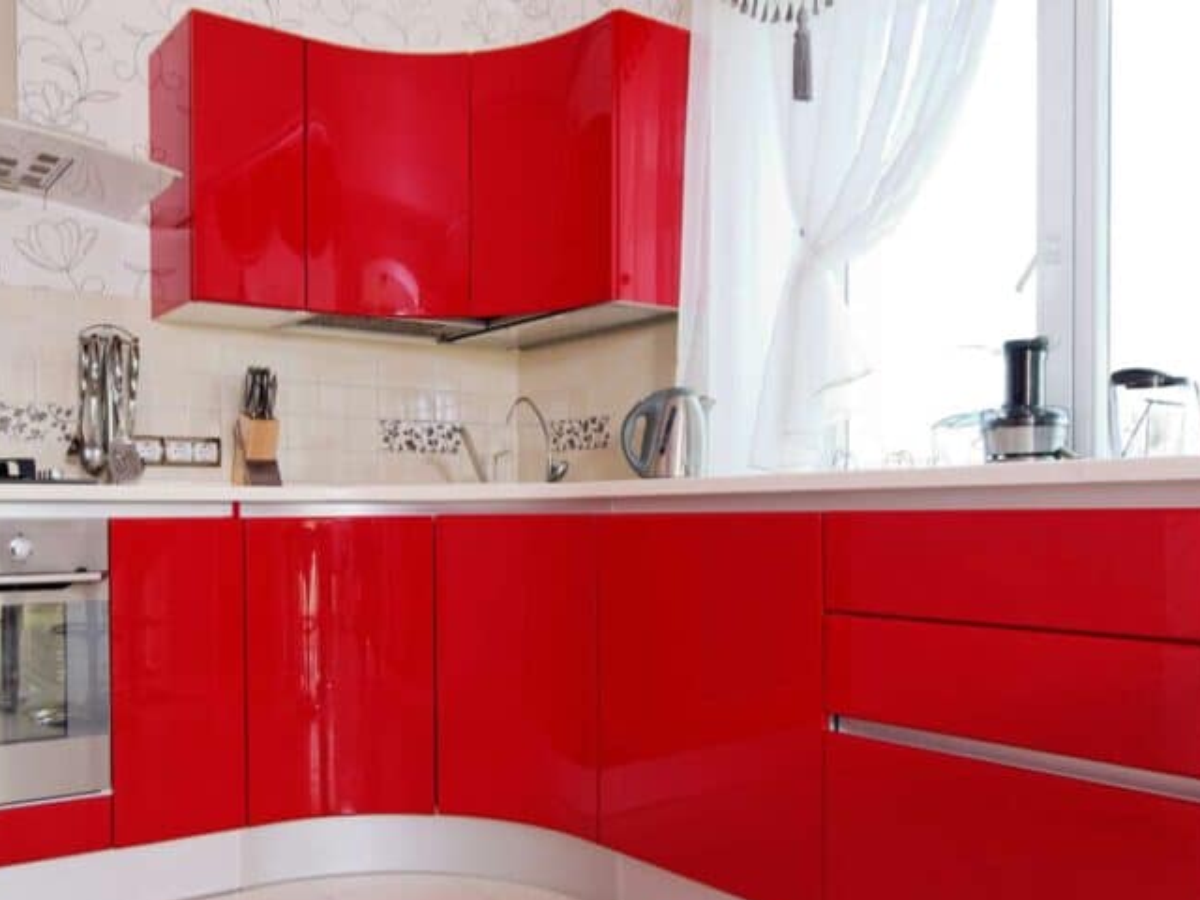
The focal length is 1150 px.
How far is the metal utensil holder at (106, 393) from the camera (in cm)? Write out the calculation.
Edges: (102, 324), (106, 483)
True size ≈ 38.3 cm
Size in the image = √((106 - 102)² + (483 - 324)²) = 159 px
Depth = focal length × true size / size in the image = 1150 × 38.3 / 159 = 277.0 cm
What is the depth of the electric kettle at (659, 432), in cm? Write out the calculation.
Edges: (618, 432), (707, 432)
True size ≈ 19.8 cm
Size in the image = 707 - 618 = 89 px
Depth = focal length × true size / size in the image = 1150 × 19.8 / 89 = 255.8 cm
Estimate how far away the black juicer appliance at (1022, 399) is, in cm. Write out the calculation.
Edges: (1026, 337), (1026, 460)
True size ≈ 20.4 cm
Size in the image = 460 - 337 = 123 px
Depth = focal length × true size / size in the image = 1150 × 20.4 / 123 = 190.7 cm
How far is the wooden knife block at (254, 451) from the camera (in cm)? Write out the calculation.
Edges: (257, 418), (258, 486)
True size ≈ 17.4 cm
Size in the image = √((258 - 257)² + (486 - 418)²) = 68 px
Depth = focal length × true size / size in the image = 1150 × 17.4 / 68 = 294.3 cm
